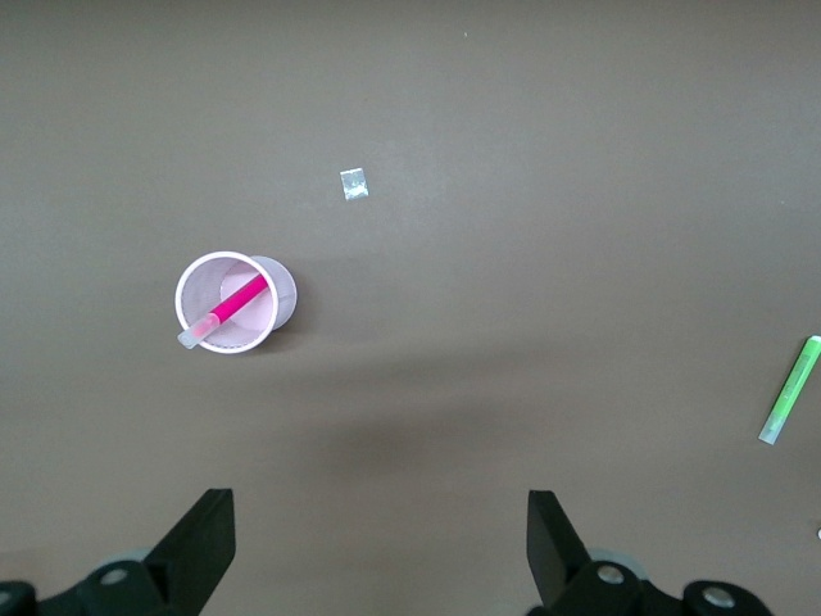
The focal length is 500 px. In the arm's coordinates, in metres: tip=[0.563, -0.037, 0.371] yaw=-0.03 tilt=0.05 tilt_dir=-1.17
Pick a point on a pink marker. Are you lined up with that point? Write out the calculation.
Pink marker: pixel (207, 326)
Where the gripper would land: (398, 325)
Error right in the image ≈ -0.165 m
Error up in the image ≈ 0.018 m
Image right, in the arm's axes = (cos(yaw), sin(yaw)) = (cos(-0.03), sin(-0.03)) = (1.000, -0.030)
Image up, in the arm's axes = (-sin(yaw), cos(yaw)) = (0.030, 1.000)
Move = error right × image right + error up × image up = -0.165 × (1.000, -0.030) + 0.018 × (0.030, 1.000) = (-0.164, 0.023) m
Target = tip + move = (0.563, -0.037) + (-0.164, 0.023) = (0.399, -0.014) m
Length of the move = √((-0.164)² + 0.023²) = 0.166 m
Lined up (within 0.02 m)? 0.166 ≥ 0.02, so no
